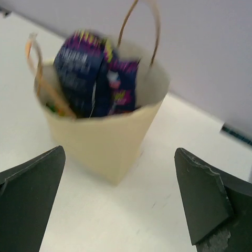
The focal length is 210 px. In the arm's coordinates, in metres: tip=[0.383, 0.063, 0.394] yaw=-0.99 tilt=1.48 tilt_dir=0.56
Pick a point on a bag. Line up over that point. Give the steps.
Bag: pixel (104, 138)
Where the gripper would land: (103, 229)
Error right in the picture ≈ -0.011 m
Error up in the picture ≈ 0.098 m
Picture right, in the arm's axes = (cos(yaw), sin(yaw)) = (cos(-0.99), sin(-0.99)) = (0.549, -0.836)
Picture up, in the arm's axes = (-sin(yaw), cos(yaw)) = (0.836, 0.549)
Move = error right × picture right + error up × picture up = -0.011 × (0.549, -0.836) + 0.098 × (0.836, 0.549) = (0.076, 0.063) m
Target = tip + move = (0.383, 0.063) + (0.076, 0.063) = (0.459, 0.126) m
Length of the move = √(0.076² + 0.063²) = 0.099 m
Lined up already (within 0.02 m)? 0.099 ≥ 0.02, so no
